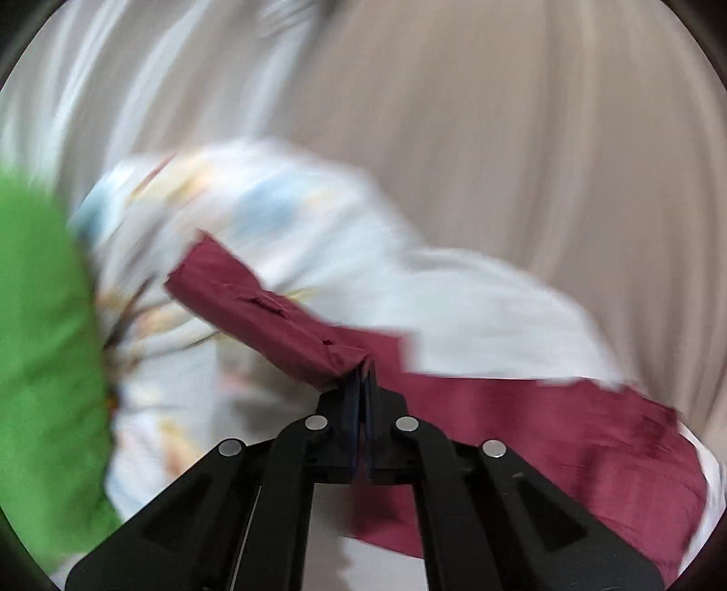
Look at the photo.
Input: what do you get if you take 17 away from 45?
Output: 45 minus 17 is 28.
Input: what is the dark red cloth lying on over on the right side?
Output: on white fabric
Input: Looking at this photo, what's the depth of the spot at pixel <398, 252> in cm? Answer in JSON.
Output: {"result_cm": 39.5}
Input: is the spot at pixel <538, 305> behind the spot at pixel <204, 194> depth-wise
Answer in JSON.
Output: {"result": true}
Input: The blanket @ <455, 300> is how far from the camera in cm? Answer in JSON.
Output: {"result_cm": 32.8}
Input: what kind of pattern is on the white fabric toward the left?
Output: blurry multicolored print
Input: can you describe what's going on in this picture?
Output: a black gripper is holding up part of a dark red cloth, with the rest of it trailing off to the right. behind it there's a rumpled white fabric with a colorful print, beige draped material, and something bright green on the left. the background is pretty blurry.
